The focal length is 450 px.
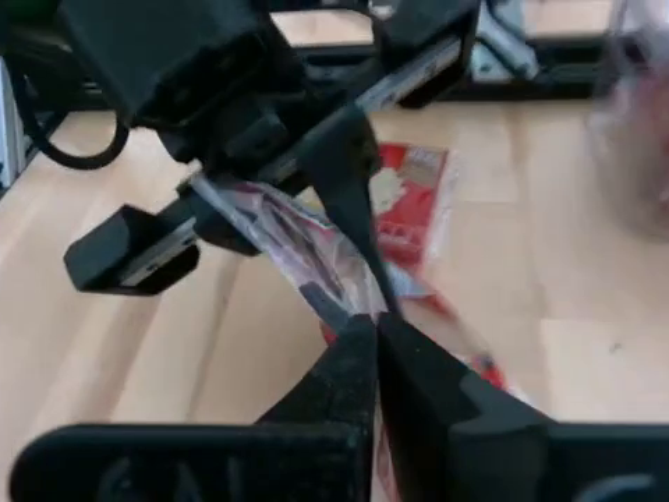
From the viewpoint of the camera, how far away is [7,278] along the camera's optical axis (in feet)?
1.033

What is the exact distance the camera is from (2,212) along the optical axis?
0.359 meters

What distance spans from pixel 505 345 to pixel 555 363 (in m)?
0.026

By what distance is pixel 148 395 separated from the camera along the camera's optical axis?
24.9 centimetres

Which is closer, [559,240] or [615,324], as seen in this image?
[615,324]

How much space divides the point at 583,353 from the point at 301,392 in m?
0.223

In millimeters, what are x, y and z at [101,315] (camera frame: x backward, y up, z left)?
(-286, -42, 150)

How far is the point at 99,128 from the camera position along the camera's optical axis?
0.417 meters

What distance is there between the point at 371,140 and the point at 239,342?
0.151 metres

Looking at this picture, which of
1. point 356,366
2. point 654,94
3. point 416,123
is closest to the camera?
point 356,366

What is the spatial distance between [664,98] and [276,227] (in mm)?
244

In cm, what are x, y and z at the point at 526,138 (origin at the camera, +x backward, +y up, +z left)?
(-34.7, 8.6, -14.7)

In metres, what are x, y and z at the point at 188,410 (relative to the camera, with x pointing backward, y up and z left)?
(-0.241, -0.086, 0.079)

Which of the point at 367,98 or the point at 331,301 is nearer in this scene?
the point at 331,301

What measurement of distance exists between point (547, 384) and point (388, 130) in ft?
0.742

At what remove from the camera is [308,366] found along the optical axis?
9.86 inches

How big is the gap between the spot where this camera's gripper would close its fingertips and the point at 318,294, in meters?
0.044

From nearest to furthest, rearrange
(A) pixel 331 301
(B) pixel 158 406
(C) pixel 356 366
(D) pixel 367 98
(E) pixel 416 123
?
1. (C) pixel 356 366
2. (A) pixel 331 301
3. (D) pixel 367 98
4. (B) pixel 158 406
5. (E) pixel 416 123

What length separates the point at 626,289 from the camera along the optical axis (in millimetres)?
260

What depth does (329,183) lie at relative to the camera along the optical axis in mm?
161

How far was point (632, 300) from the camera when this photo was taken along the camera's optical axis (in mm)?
256

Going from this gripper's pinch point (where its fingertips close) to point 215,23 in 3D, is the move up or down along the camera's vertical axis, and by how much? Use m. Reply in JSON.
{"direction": "up", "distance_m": 0.082}

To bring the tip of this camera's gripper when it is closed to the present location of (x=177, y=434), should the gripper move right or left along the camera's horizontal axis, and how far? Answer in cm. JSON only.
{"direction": "left", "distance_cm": 2.1}

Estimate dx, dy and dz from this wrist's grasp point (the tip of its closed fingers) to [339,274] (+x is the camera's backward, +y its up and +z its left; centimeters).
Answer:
(-4.8, 1.1, 0.7)

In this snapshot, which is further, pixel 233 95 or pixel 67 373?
pixel 67 373

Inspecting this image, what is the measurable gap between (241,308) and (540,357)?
0.567 ft

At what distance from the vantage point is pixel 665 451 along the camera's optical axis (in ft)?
0.114
